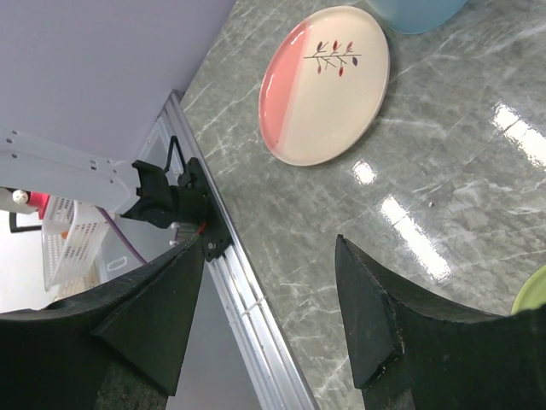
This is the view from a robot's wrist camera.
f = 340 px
[INFO] depth reading for the pink-and-cream plate @ (327, 74): 43.4 centimetres.
[INFO] the tall blue cup @ (406, 16) L/R of the fingertips: Right.
[INFO] the tall blue cup @ (406, 16) approach depth from the jaw tips: 28.0 centimetres.
[INFO] the pink-and-cream plate @ (327, 74) offset from gripper (L/R): 6.5 centimetres right.
